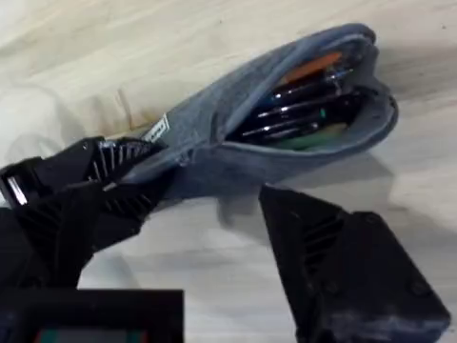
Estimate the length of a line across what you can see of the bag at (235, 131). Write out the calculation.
True span ≈ 19.7 cm
Edge pixels: (131, 171), (375, 78)
Span in the image = √((375 - 131)² + (171 - 78)²) = 261 px
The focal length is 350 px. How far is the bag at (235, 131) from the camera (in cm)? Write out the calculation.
Distance from the camera = focal length × true span / span in the image = 350 × 19.7 / 261 = 26.4 cm
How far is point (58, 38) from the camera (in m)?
0.387
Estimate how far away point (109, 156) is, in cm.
27.8
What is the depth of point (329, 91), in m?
0.272
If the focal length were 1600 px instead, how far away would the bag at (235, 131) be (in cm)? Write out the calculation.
Distance from the camera = focal length × true span / span in the image = 1600 × 19.7 / 261 = 120.8 cm
